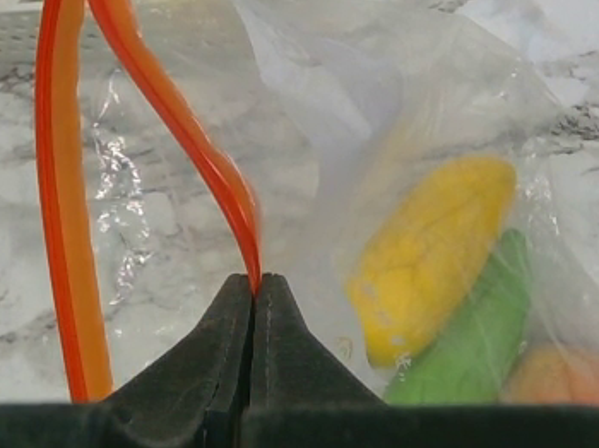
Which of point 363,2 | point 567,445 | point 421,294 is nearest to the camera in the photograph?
point 567,445

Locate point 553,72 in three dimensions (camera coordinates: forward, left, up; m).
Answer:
(0.377, -0.143, 0.085)

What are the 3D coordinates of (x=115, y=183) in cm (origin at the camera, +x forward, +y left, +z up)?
(43.7, 12.0, 2.6)

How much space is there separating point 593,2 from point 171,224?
28.1 cm

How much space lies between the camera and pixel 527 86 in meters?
0.379

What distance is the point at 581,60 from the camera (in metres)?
0.375

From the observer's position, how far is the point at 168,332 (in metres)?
0.401

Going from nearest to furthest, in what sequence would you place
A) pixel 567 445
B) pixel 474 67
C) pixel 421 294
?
1. pixel 567 445
2. pixel 421 294
3. pixel 474 67

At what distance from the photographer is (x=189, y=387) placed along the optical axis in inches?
3.41

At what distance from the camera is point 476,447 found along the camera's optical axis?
0.109 feet

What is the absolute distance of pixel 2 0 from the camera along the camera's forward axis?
426 millimetres

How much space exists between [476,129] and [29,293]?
0.978 ft

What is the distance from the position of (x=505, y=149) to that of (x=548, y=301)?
89 mm

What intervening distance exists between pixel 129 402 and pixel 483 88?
0.345 metres

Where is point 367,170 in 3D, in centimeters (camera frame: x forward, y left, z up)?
(36.8, -3.7, 3.0)

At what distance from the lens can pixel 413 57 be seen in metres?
0.400

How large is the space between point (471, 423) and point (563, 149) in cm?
36.2

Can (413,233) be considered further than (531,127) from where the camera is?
No

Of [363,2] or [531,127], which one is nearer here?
[531,127]

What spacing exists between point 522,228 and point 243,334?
278mm

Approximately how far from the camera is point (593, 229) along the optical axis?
0.351 metres

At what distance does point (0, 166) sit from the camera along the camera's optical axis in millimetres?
466

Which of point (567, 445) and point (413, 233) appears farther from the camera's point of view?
point (413, 233)
